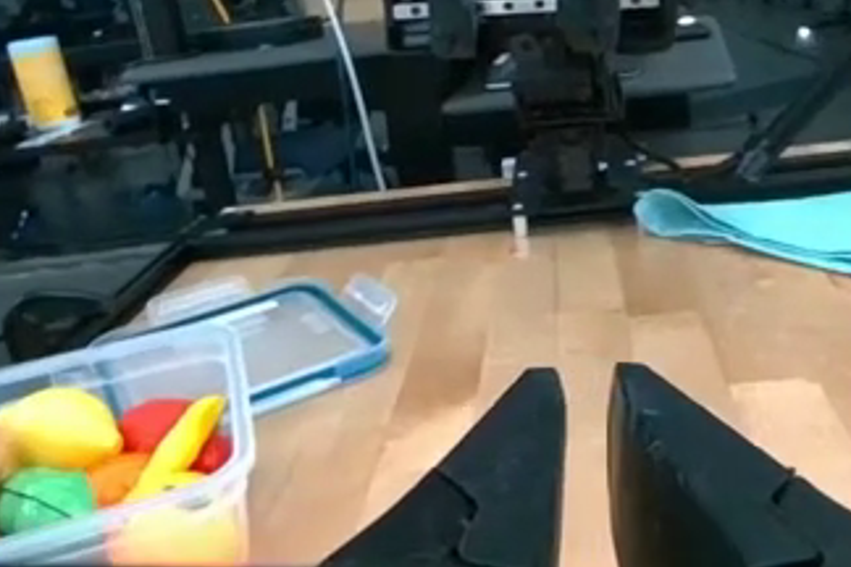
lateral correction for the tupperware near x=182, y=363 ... left
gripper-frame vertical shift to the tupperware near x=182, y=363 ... down by 0.15 m
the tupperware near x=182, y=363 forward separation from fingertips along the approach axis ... 0.31 m
